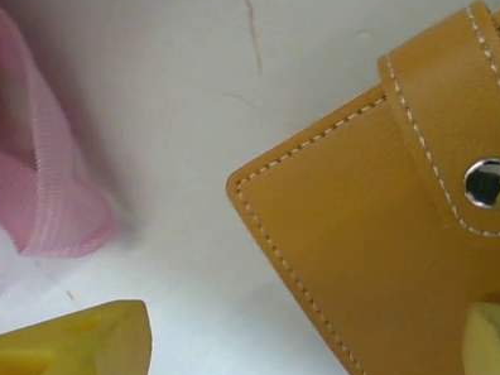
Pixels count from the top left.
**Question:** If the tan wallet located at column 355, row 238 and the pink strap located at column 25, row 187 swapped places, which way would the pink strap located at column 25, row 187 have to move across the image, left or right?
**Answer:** right

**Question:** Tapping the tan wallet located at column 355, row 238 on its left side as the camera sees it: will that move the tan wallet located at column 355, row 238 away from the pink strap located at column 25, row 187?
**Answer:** yes

